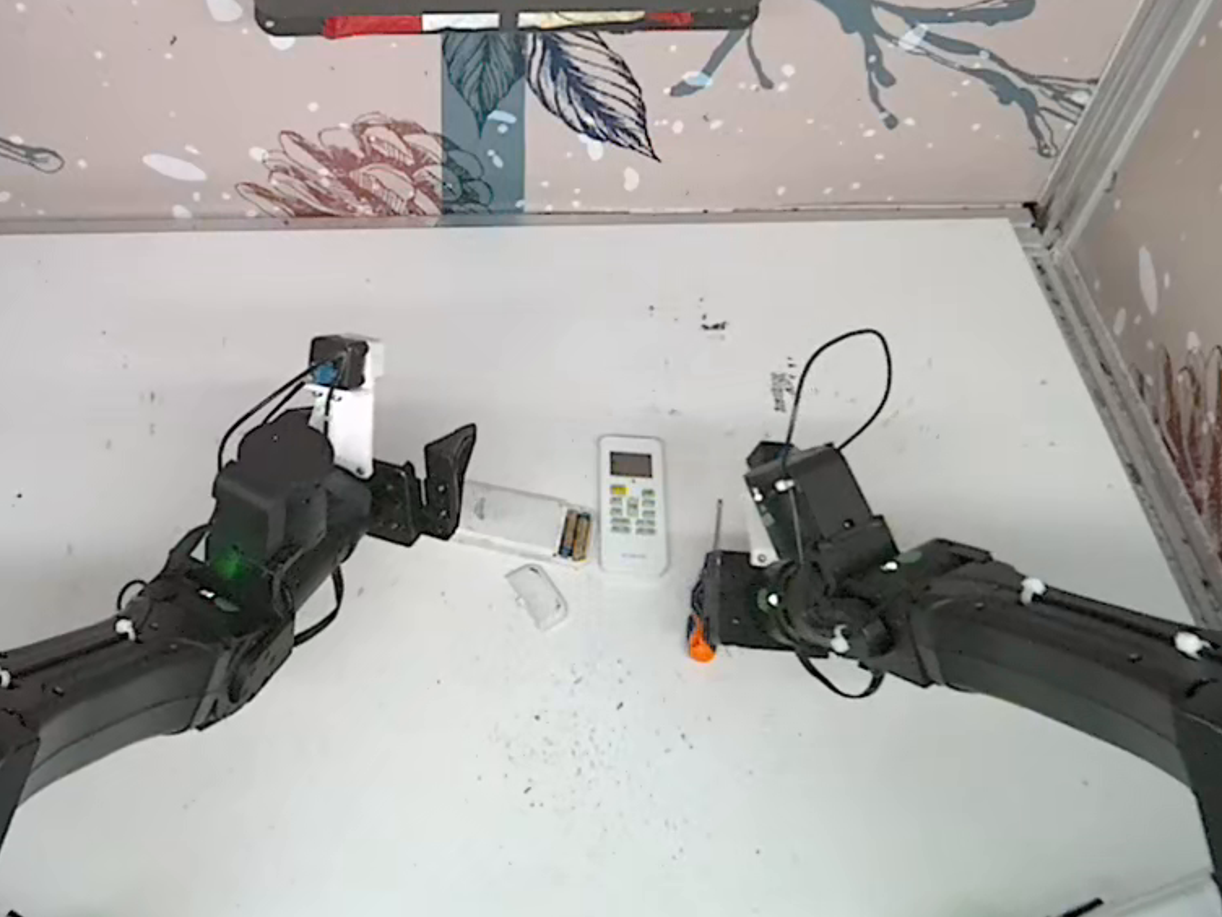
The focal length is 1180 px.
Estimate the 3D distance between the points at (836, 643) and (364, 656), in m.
0.394
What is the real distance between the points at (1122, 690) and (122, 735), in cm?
46.3
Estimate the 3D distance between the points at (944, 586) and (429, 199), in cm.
73.0
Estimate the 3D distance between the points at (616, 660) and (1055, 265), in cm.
69.1
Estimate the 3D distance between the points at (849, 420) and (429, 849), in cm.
53.5
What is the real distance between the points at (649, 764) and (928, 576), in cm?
30.3
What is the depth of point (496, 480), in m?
1.023
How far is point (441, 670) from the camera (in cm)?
92.7
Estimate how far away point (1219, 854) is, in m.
0.473
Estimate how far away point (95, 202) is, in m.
1.259
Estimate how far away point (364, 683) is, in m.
0.914
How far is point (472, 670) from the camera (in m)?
0.924
